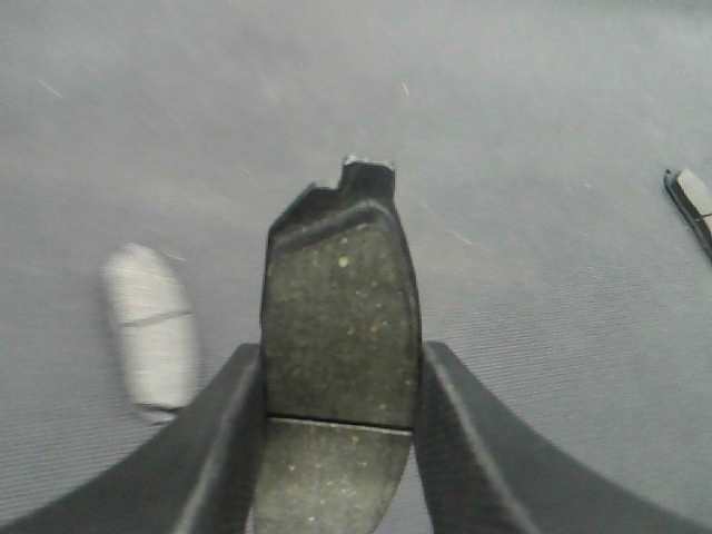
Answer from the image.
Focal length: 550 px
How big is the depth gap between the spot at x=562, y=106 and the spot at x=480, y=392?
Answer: around 424 mm
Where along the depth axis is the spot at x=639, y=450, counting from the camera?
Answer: around 373 mm
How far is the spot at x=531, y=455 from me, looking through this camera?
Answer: around 77 mm
